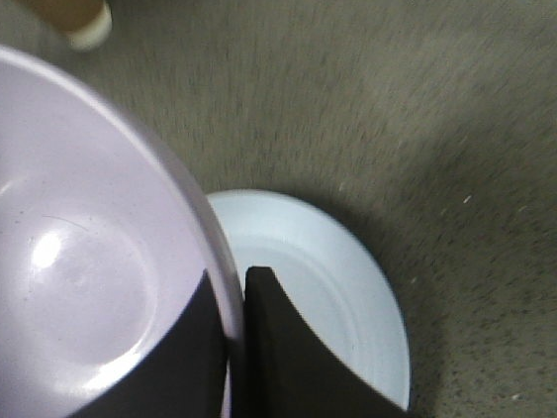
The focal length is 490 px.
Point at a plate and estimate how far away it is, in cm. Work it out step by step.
Position in the image: (326, 272)
Endpoints: (213, 194), (407, 345)
Apparent span = sqrt((407 - 213)^2 + (345 - 194)^2) = 246 px
Physical span: about 16.0 cm
Distance = focal length * physical span / apparent span = 490 * 16.0 / 246 = 31.9 cm
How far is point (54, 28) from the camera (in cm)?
50.2
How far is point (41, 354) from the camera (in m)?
0.15
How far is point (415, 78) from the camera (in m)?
0.37
